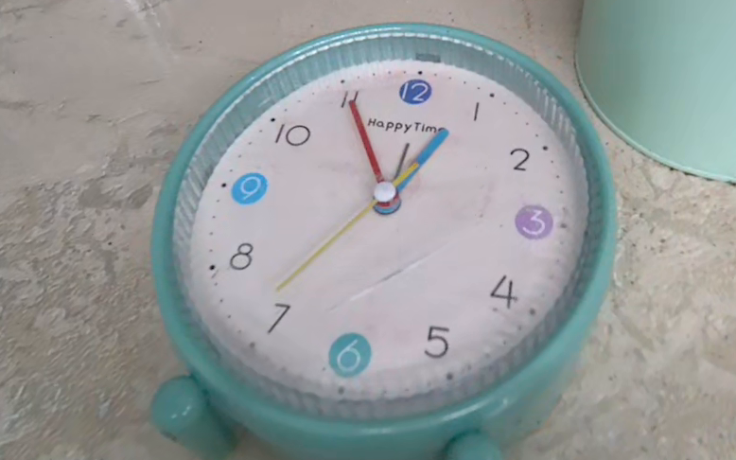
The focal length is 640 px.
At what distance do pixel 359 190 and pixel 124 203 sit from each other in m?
0.097

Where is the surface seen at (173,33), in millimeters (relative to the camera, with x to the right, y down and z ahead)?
(-80, -79, 275)

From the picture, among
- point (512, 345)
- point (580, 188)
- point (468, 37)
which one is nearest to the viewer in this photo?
point (512, 345)

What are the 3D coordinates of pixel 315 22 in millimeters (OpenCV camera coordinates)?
(-21, -82, 264)

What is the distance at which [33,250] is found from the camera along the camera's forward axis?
22.5 cm

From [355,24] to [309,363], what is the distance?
0.505ft

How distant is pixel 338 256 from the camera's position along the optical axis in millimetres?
163

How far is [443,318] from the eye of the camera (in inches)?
5.84

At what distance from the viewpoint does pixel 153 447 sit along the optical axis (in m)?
0.183

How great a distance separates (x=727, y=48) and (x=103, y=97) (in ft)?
0.735

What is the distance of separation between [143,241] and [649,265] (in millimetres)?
159

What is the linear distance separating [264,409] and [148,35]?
18.7cm

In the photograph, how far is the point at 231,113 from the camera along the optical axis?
19.1 centimetres

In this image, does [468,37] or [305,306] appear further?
[468,37]

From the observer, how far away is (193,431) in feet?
0.508

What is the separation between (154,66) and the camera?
0.265m

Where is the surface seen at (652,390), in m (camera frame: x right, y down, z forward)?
(0.076, 0.040, 0.166)

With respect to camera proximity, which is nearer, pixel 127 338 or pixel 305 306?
pixel 305 306

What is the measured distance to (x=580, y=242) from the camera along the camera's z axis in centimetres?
15.3

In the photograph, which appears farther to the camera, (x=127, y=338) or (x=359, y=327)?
(x=127, y=338)

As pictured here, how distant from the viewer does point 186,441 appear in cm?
15.6

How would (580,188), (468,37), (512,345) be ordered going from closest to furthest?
(512,345) → (580,188) → (468,37)

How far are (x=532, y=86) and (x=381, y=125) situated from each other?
0.149 ft
